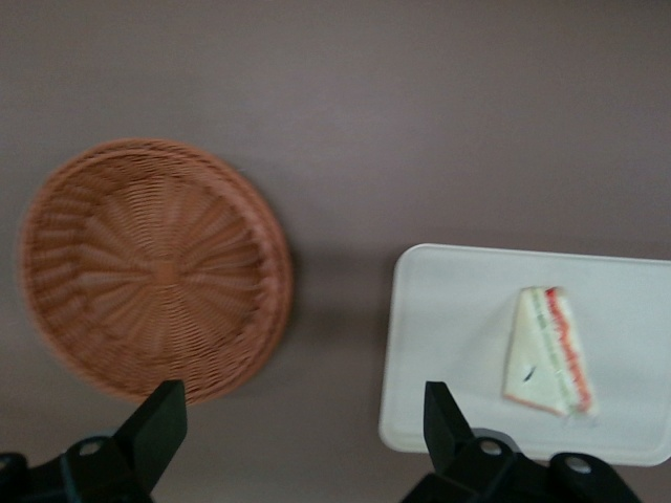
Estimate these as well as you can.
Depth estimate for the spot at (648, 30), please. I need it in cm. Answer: 42.6 cm.
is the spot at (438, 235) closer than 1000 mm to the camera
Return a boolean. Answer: True
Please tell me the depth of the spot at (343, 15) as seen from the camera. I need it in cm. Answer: 42.7 cm.
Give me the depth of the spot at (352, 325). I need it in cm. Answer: 48.9 cm.
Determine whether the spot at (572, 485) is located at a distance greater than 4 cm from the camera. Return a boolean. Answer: True
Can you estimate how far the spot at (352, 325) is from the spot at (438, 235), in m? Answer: 0.147 m.
